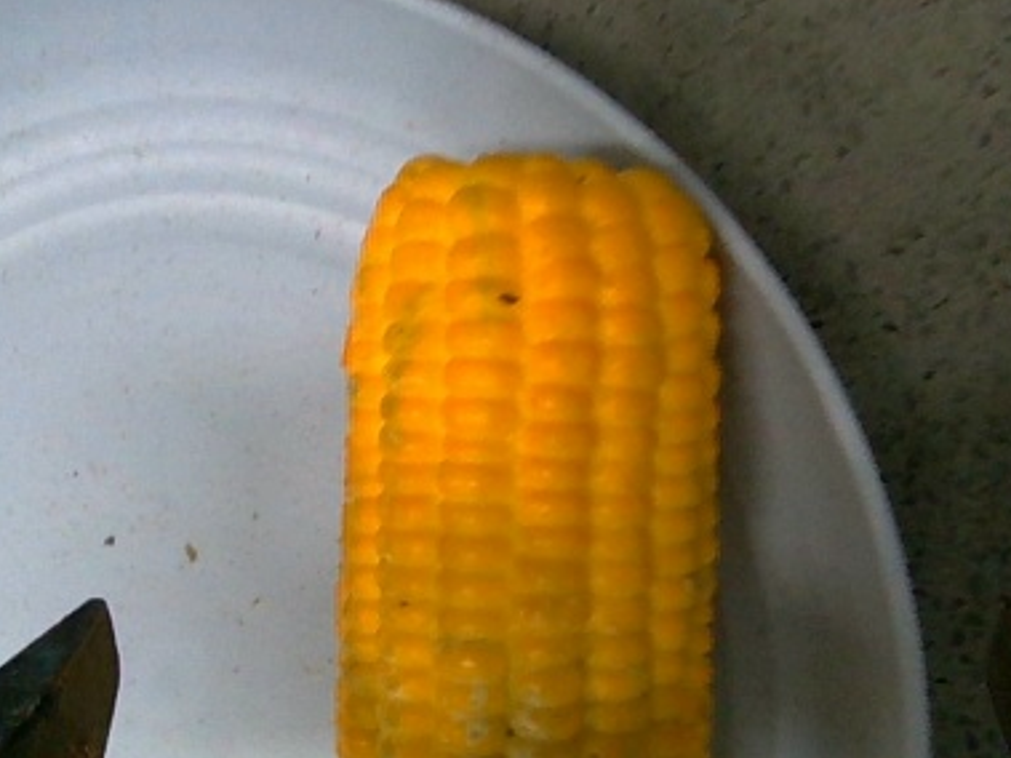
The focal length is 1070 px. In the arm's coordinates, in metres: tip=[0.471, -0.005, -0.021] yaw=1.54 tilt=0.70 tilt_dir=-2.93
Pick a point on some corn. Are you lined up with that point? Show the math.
Corn: pixel (532, 342)
Going straight down, the gripper lands at: (546, 618)
Error right in the image ≈ -0.002 m
Error up in the image ≈ 0.030 m
Image right, in the arm's axes = (cos(yaw), sin(yaw)) = (cos(1.54), sin(1.54)) = (0.031, 1.000)
Image up, in the arm's axes = (-sin(yaw), cos(yaw)) = (-1.000, 0.031)
Move = error right * image right + error up * image up = -0.002 * (0.031, 1.000) + 0.030 * (-1.000, 0.031) = (-0.030, -0.001) m
Goal = tip + move = (0.471, -0.005) + (-0.030, -0.001) = (0.441, -0.006) m
Distance to move = sqrt((-0.030)^2 + (-0.001)^2) = 0.030 m
Lined up (within 0.02 m)? 0.030 >= 0.02, so no
